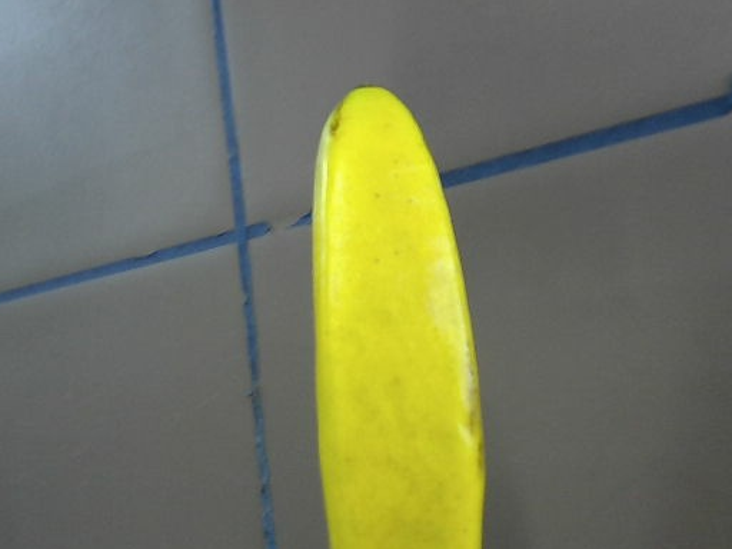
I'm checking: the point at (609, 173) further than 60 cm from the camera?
Nope

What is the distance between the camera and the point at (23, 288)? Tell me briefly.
Estimated at 58.7 cm.

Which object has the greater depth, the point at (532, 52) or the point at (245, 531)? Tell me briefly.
The point at (245, 531), by depth.

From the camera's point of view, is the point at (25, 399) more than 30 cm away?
Yep

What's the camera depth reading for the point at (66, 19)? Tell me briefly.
Looks like 58.3 cm.

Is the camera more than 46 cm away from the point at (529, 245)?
Nope

